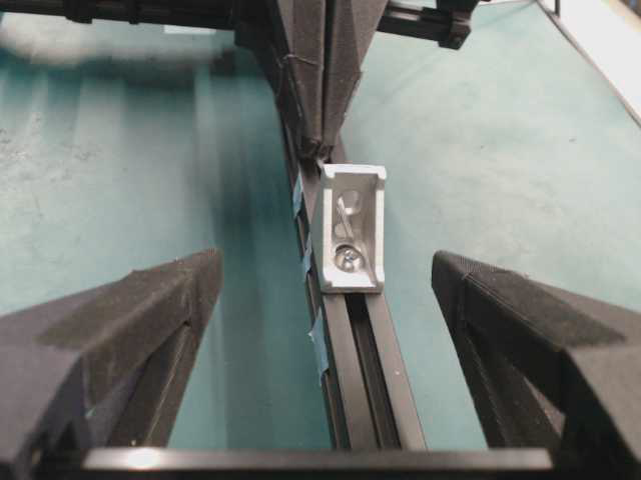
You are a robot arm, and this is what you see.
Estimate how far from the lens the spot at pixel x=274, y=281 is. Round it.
Roughly 24 centimetres from the viewpoint.
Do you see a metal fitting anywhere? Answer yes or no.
Yes.
